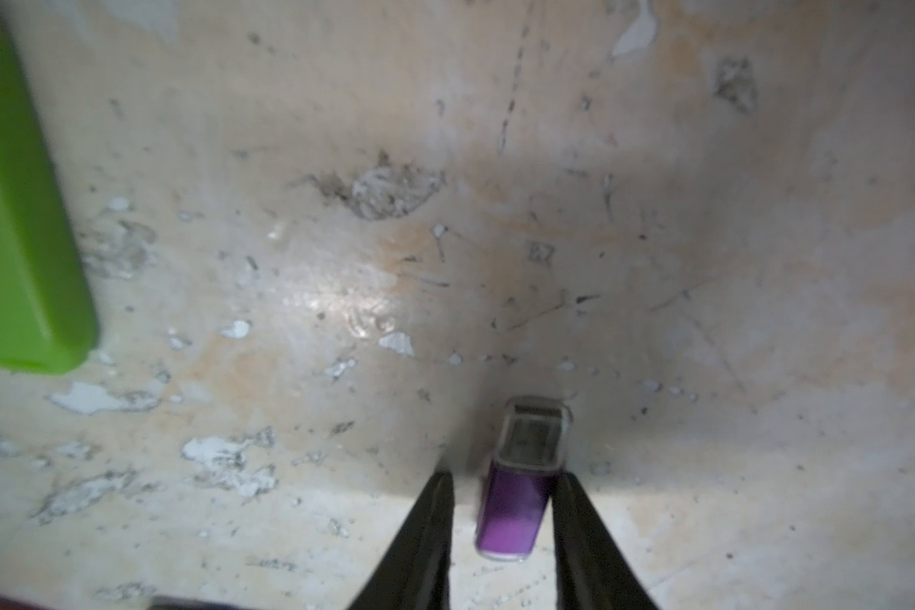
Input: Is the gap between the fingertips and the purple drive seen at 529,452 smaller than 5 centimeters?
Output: yes
